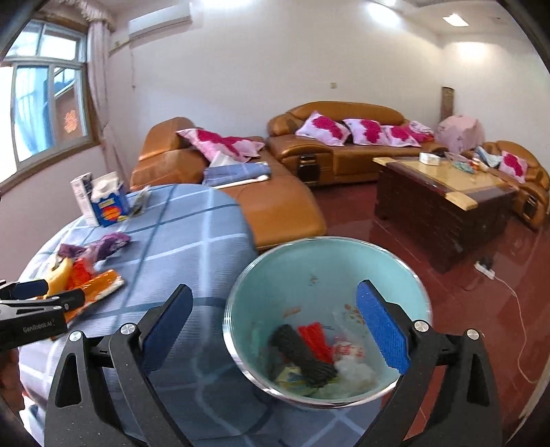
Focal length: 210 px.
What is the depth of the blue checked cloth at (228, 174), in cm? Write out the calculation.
Actual size ≈ 38.2 cm
Edges: (203, 178), (270, 169)
Size in the image = √((270 − 203)² + (178 − 169)²) = 68 px
Depth = focal length × actual size ÷ size in the image = 210 × 38.2 ÷ 68 = 118.0 cm
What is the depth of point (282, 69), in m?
2.133
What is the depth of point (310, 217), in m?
0.868
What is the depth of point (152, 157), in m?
1.172
